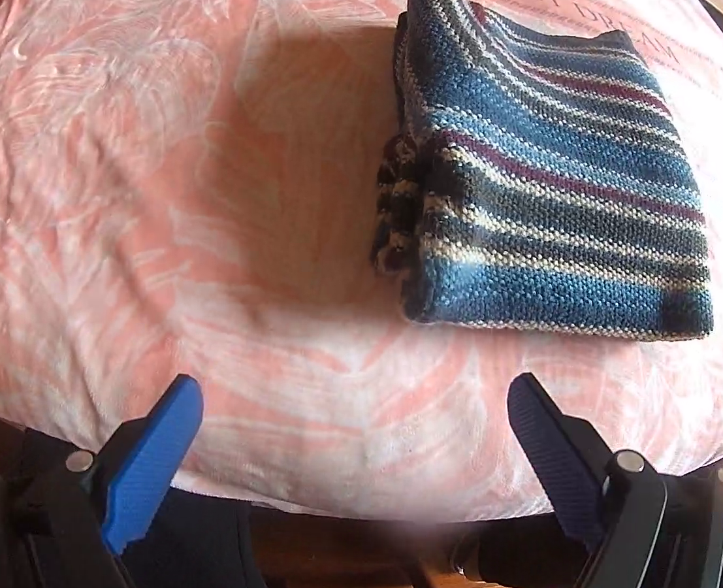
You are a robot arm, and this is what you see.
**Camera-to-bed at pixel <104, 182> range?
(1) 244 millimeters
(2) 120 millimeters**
1

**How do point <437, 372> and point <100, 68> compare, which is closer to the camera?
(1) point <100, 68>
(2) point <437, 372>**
2

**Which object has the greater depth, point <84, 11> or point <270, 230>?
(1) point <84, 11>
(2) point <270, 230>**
1

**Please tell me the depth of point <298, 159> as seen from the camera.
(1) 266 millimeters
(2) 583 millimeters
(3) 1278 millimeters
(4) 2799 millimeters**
1

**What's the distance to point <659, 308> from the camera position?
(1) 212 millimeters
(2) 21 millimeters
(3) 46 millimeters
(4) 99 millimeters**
1

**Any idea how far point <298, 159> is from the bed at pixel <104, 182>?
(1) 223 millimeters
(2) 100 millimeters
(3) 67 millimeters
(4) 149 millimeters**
4

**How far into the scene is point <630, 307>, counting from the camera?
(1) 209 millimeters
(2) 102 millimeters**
1

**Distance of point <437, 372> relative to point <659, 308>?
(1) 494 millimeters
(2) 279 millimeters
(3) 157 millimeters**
3

